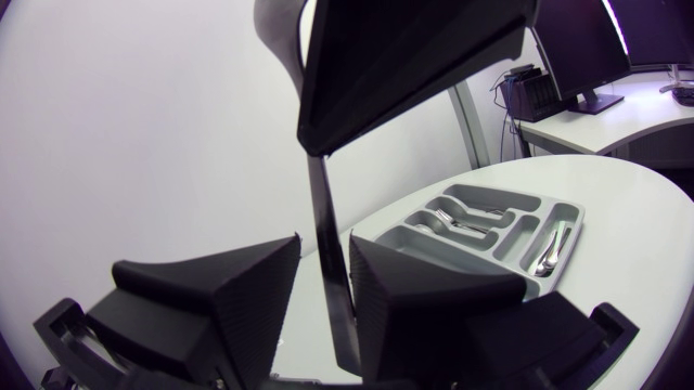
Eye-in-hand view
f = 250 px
**Camera distance of point (215,195)?
A. 0.585 m
B. 0.931 m**
A

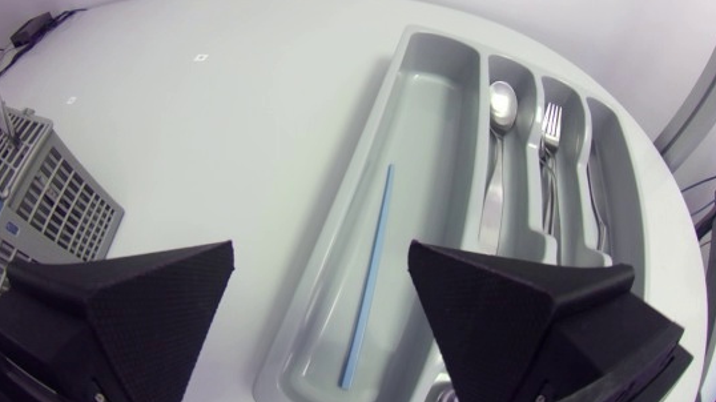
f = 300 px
**Camera distance of the fork near (550,120)?
A. 0.150 m
B. 0.549 m
C. 1.051 m
D. 0.287 m**
D

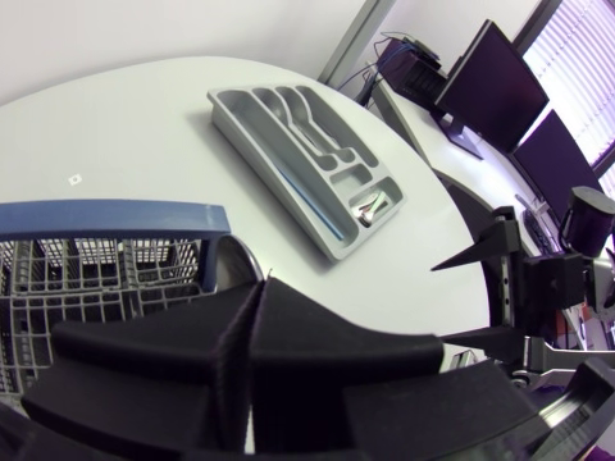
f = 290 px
**Camera distance of point (163,121)?
A. 3.831 m
B. 1.849 m
C. 0.430 m
D. 0.892 m**
C

